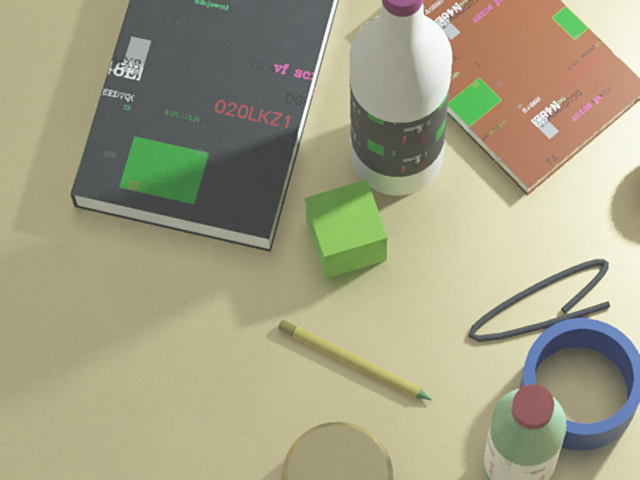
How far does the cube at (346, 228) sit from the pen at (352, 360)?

0.10 m.

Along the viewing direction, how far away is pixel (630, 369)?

1.75 m.

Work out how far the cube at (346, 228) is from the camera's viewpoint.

1.78 m.

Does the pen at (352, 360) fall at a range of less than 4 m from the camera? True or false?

True.

